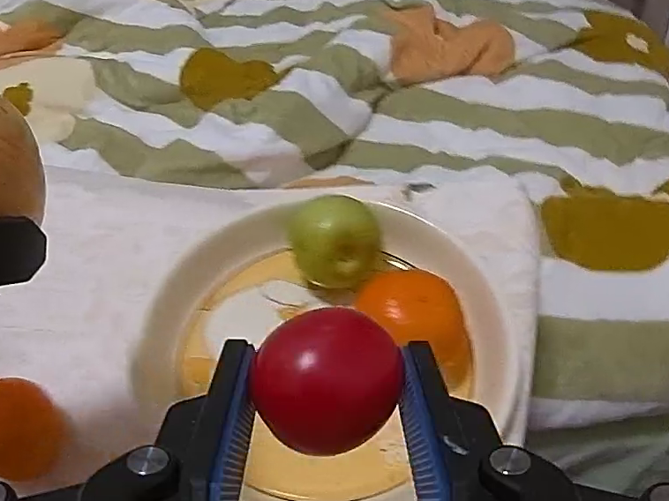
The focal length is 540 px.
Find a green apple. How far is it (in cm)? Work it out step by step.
Location: (334, 235)
Opposite edges: (334, 195), (334, 288)
Apparent span = 288 - 195 = 93 px
Physical span ≈ 5.2 cm
Depth = focal length * physical span / apparent span = 540 * 5.2 / 93 = 30.2 cm
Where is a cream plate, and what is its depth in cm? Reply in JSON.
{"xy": [172, 334], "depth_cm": 29.1}
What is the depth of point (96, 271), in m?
0.346
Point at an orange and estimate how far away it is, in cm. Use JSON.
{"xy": [15, 429], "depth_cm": 22.8}
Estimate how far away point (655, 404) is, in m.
0.409
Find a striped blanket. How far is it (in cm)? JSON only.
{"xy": [143, 48], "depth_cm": 85.4}
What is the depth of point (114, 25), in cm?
91.7
